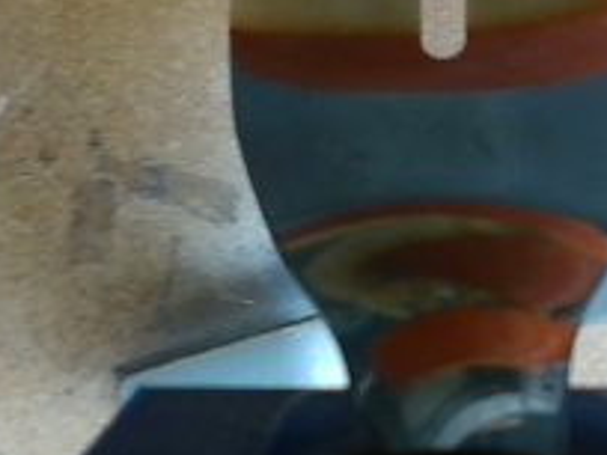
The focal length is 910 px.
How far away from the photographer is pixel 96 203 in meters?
0.25

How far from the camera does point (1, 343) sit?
0.25 metres

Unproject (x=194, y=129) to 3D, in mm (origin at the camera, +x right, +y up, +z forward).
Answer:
(-31, 28, 257)

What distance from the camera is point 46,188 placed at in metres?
0.25

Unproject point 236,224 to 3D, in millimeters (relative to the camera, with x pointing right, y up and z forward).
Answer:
(-20, 2, 261)

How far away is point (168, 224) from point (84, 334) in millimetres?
38

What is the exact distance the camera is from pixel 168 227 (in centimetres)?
25.6

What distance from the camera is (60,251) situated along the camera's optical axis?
0.25 meters

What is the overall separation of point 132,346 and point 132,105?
6.7 cm

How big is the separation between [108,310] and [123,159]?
0.138ft

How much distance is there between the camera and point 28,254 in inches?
9.75

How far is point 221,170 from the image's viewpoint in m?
0.26

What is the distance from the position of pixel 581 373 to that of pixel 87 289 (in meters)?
0.16

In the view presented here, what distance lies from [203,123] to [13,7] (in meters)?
0.06

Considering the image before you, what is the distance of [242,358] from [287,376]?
0.56 inches

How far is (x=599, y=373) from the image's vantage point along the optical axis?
293mm

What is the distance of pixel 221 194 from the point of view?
0.852 feet

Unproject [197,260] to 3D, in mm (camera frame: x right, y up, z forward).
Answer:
(-30, -8, 258)
